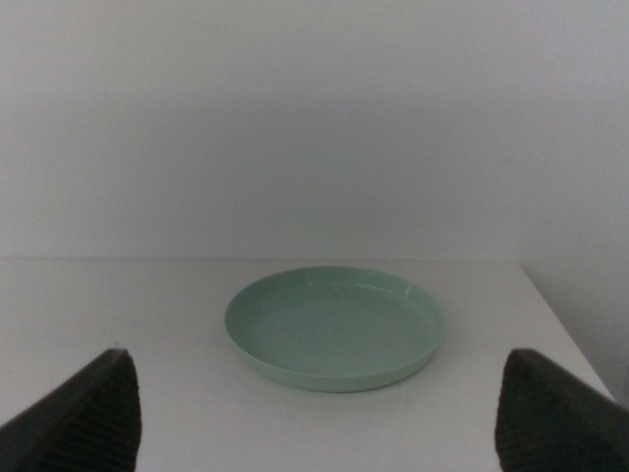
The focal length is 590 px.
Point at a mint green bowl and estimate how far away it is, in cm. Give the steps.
Location: (336, 328)
Edges: (227, 329), (443, 329)
Size in pixels = 443 − 227 = 216 px
True size ≈ 18.3 cm
Depth = focal length × true size ÷ size in pixels = 590 × 18.3 ÷ 216 = 50.0 cm
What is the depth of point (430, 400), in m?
0.426
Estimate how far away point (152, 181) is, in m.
0.633
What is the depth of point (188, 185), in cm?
63.3
